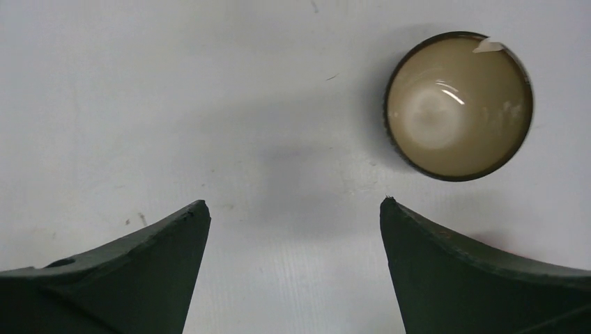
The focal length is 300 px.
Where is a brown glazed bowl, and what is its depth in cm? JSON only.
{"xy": [458, 105], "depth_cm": 26.9}
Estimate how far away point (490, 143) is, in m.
0.243
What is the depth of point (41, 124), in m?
0.299
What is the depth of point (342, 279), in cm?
29.3
